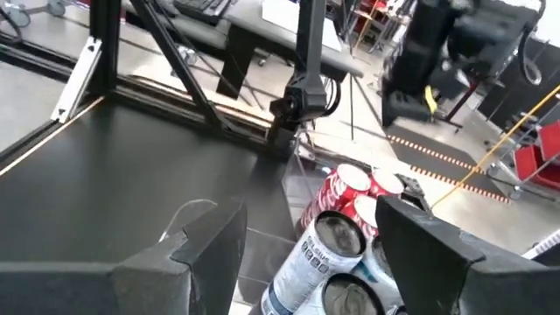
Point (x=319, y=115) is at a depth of 57.5 cm.
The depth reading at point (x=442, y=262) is 6.7 cm.
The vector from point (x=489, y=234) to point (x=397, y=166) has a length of 230.8 cm.
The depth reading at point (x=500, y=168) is 351.2 cm.
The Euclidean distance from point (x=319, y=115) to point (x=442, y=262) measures 52.0 cm.
